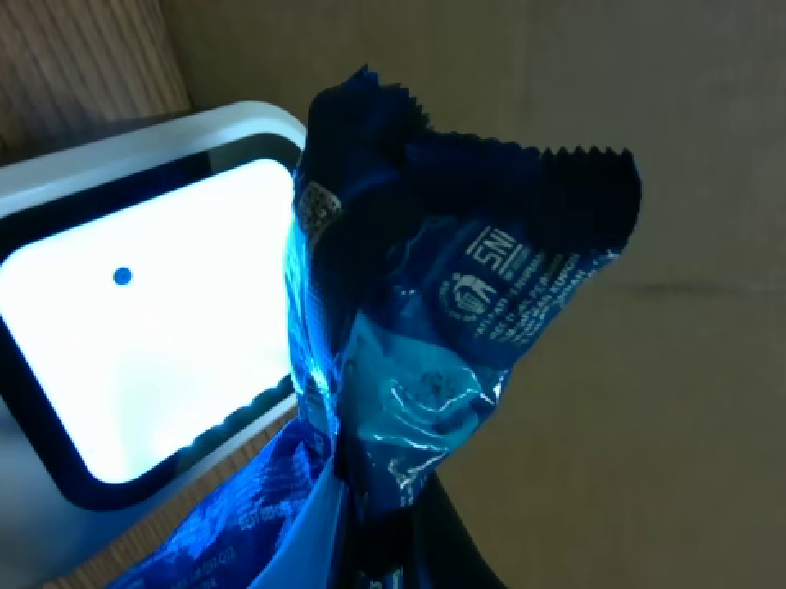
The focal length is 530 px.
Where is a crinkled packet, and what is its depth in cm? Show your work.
Pixel: (457, 229)
Edge pixels: (363, 513), (480, 140)
Apparent size = sqrt((480 - 363)^2 + (513 - 140)^2) = 391 px
True size ≈ 5.7 cm
Distance = focal length * true size / apparent size = 530 * 5.7 / 391 = 7.7 cm
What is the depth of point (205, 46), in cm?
21.0
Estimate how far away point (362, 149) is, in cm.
8.0
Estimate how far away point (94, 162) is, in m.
0.10
